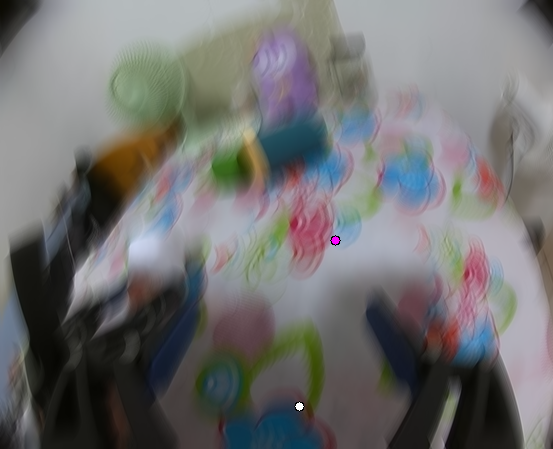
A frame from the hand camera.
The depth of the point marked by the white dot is 114 millimeters.
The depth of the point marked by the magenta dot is 202 millimeters.
